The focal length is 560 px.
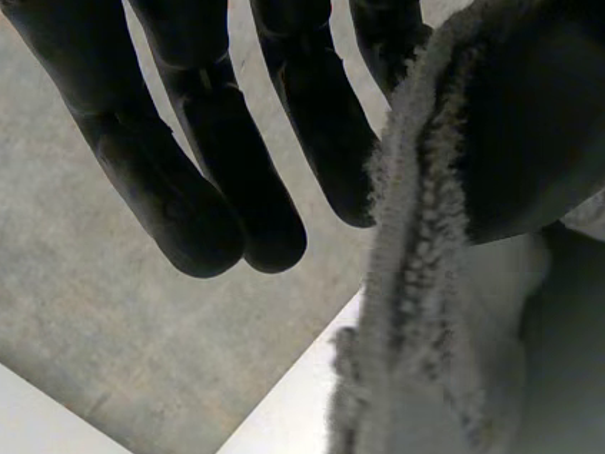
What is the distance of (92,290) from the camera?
1.993ft

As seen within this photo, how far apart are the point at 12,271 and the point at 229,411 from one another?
0.269m

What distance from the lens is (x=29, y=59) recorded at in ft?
1.907

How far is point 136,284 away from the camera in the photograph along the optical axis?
61.5cm

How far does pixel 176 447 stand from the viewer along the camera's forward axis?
0.632m

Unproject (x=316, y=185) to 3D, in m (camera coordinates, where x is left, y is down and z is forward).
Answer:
(-0.017, -0.045, 0.635)

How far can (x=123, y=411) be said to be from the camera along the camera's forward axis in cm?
62.1

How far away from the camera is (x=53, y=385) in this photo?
606 millimetres

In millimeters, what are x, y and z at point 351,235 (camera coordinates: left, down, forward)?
(-57, 10, 646)

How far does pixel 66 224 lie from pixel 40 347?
131 mm

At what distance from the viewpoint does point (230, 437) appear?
2.087 feet

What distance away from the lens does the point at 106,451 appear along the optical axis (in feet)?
1.904

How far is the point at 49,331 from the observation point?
601mm

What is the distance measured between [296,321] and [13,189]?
1.037 feet

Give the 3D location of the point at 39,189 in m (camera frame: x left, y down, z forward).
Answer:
(0.259, -0.035, 0.590)

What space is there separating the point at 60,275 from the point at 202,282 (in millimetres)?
141
